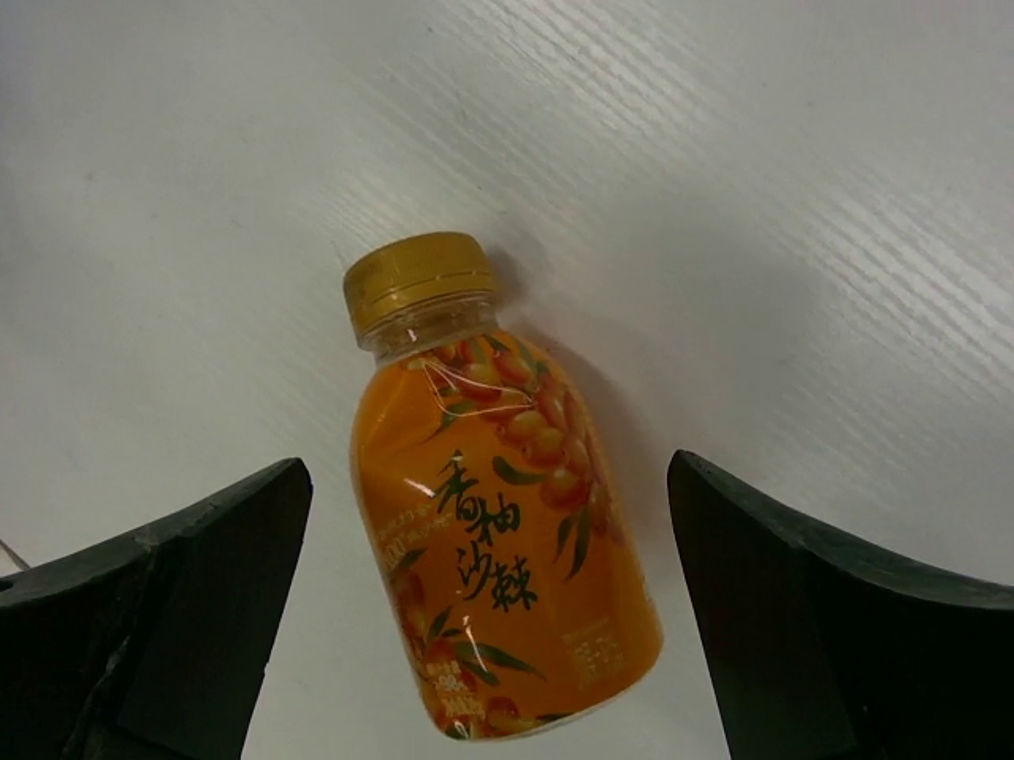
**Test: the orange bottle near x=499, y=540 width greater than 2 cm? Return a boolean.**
true

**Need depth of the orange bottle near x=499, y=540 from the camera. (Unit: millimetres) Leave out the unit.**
128

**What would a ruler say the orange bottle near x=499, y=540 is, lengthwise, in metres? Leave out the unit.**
0.109

